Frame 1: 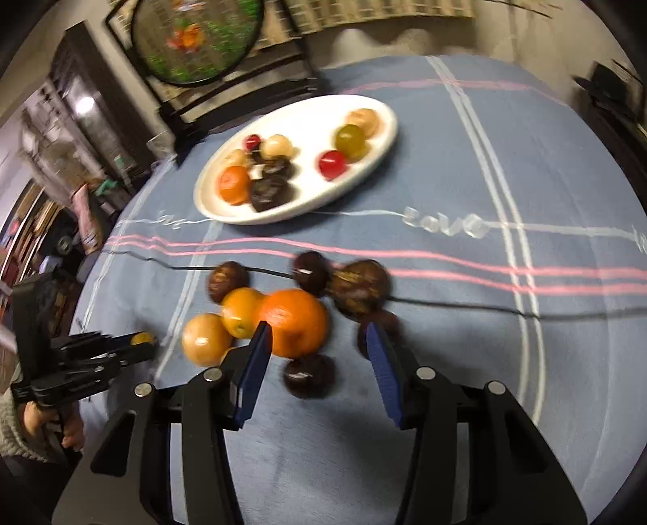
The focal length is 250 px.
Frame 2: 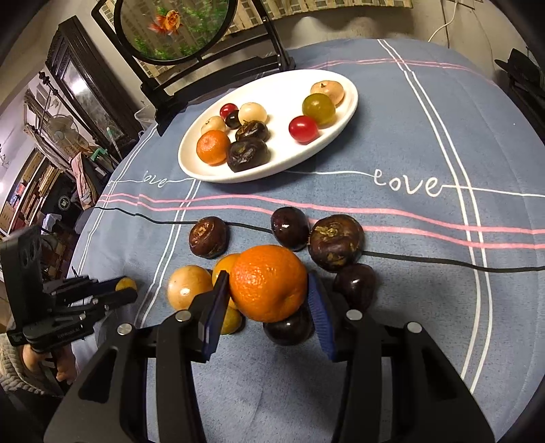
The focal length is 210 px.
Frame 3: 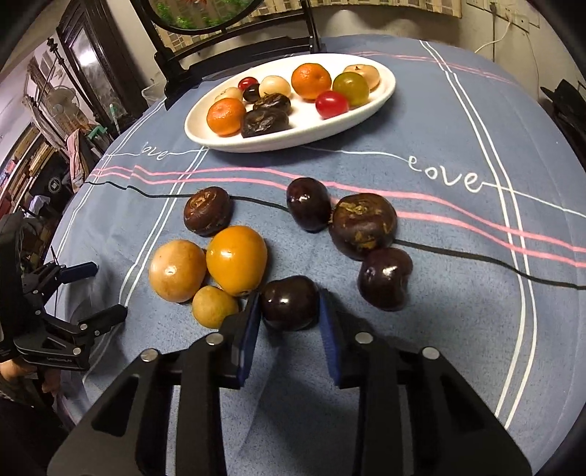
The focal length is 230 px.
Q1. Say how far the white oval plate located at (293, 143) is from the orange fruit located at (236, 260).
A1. 4.2 inches.

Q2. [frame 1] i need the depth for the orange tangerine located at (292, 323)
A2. 5.6 inches.

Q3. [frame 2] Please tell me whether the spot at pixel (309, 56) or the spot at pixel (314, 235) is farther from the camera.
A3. The spot at pixel (309, 56).

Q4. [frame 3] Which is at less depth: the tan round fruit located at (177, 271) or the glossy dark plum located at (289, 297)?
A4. The glossy dark plum.

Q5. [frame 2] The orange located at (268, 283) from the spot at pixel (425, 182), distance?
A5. 6.1 inches.

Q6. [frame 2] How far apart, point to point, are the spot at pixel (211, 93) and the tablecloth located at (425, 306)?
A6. 23.3 inches.

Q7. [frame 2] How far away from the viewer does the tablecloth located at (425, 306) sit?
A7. 4.1 inches.

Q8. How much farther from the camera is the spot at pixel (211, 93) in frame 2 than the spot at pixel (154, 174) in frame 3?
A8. 8.2 inches.

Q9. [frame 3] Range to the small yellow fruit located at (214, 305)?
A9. 4.7 inches.

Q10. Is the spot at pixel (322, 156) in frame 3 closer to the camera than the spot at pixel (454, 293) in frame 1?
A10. Nope.

